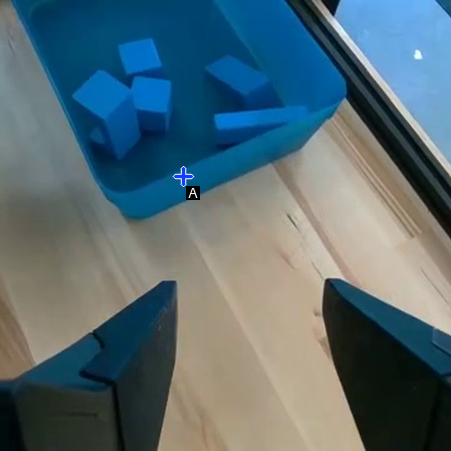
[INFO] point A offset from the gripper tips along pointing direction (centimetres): 16.4
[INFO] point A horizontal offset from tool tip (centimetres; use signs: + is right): -3.2
